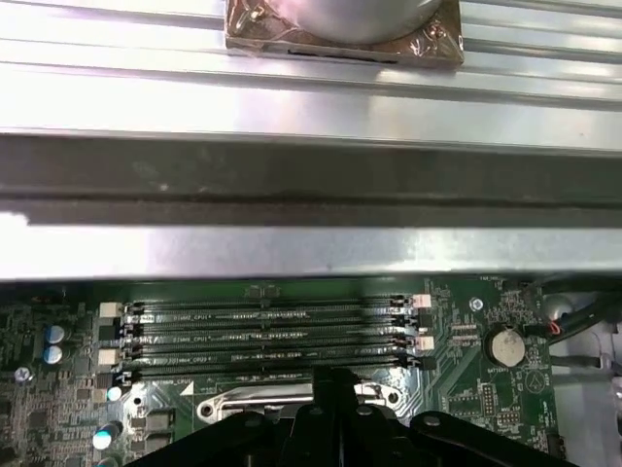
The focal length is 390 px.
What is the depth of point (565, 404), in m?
0.231
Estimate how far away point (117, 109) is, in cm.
22.6
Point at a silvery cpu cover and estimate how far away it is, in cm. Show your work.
Pixel: (396, 31)
Edges: (226, 33), (461, 33)
Apparent size = 461 − 226 = 235 px
Real size ≈ 15.6 cm
Depth = focal length × real size / apparent size = 390 × 15.6 / 235 = 25.9 cm
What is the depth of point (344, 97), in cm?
25.1
